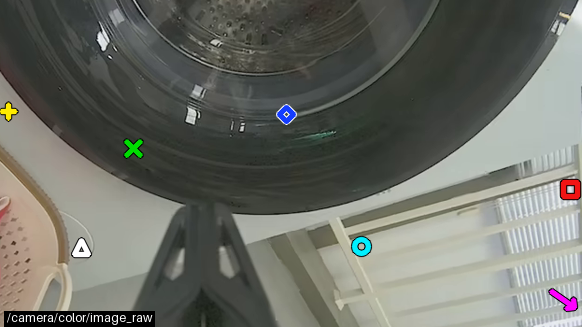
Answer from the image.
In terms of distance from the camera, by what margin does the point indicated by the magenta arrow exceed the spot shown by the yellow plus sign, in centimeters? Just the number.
157.8

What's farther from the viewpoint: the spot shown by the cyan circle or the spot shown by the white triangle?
spot shown by the cyan circle

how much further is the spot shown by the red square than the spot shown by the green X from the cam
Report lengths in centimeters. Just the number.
130.0

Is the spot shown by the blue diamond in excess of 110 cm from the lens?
no

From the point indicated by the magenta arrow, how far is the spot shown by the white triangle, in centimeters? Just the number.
212.7

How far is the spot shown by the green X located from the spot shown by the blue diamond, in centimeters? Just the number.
16.3

